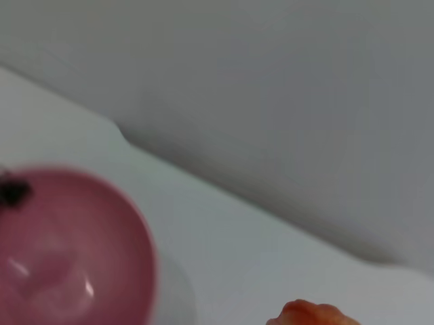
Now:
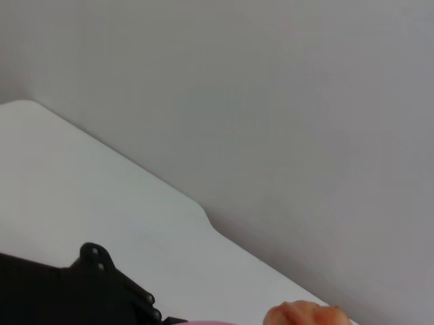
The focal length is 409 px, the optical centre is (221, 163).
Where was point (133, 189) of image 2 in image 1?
[46, 121]
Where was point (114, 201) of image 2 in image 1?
[27, 133]
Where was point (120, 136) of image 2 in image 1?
[25, 68]
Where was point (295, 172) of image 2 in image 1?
[196, 87]
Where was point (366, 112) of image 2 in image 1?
[249, 20]
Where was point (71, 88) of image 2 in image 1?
out of view
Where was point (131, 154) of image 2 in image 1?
[40, 85]
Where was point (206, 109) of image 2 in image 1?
[105, 30]
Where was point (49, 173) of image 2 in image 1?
out of view
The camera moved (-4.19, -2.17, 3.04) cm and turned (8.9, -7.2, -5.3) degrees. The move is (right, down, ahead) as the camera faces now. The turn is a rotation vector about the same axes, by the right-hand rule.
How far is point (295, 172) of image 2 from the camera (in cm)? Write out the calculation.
Same point in image 1: (196, 87)
Lens distortion: small
Corrected for the turn = (196, 87) rotated by (-8.9, 7.2, 5.3) degrees = (252, 152)
Disparity in x = 252 - 295 = -43 px
Pixels from centre = 252 - 221 = 31 px
Depth = (focal length * move right - pixels from centre * move ahead) / disparity = (409 * (-4.19) - 31 * 3.04) / (-43) = (-1713.71 - 94.24) / (-43) = -1807.95 / (-43) = 42.0 cm
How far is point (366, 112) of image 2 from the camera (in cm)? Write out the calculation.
Same point in image 1: (249, 20)
Lens distortion: small
Corrected for the turn = (249, 20) rotated by (-8.9, 7.2, 5.3) degrees = (309, 92)
Disparity in x = 309 - 366 = -57 px
Pixels from centre = 309 - 221 = 88 px
Depth = (focal length * move right - pixels from centre * move ahead) / disparity = (409 * (-4.19) - 88 * 3.04) / (-57) = (-1713.71 - 267.52) / (-57) = -1981.23 / (-57) = 34.8 cm
